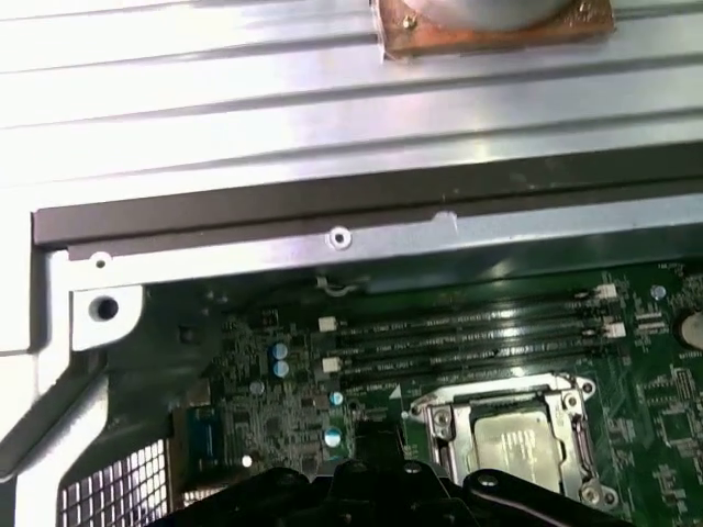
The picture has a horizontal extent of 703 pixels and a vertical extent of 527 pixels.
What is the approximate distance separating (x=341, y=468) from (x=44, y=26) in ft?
1.119

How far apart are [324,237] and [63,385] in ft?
0.205

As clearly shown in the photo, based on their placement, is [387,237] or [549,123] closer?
[387,237]

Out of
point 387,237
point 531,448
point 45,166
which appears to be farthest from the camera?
point 45,166

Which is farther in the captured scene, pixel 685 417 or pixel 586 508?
pixel 685 417

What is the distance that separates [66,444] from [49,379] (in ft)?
0.065

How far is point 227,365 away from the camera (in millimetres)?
234

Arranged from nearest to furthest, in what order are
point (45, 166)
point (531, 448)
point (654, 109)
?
point (531, 448) → point (45, 166) → point (654, 109)

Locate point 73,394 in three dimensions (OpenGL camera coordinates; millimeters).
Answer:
(-61, -28, -95)

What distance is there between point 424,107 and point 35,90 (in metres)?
0.252

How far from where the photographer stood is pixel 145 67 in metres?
0.285

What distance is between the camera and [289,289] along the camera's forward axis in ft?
0.637

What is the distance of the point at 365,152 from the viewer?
10.91 inches

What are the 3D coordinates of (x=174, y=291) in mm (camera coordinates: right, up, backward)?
(-39, -5, -97)

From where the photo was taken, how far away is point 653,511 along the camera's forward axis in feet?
0.736

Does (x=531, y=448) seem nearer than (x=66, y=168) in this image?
Yes

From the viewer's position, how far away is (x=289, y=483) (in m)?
0.109

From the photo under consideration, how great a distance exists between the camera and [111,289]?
3.54 inches

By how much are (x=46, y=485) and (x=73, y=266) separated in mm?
49

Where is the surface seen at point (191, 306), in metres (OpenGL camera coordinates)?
(-0.058, -0.014, -0.158)

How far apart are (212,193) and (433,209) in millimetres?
47

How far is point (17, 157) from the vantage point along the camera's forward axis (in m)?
0.267

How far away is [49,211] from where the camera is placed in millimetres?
91
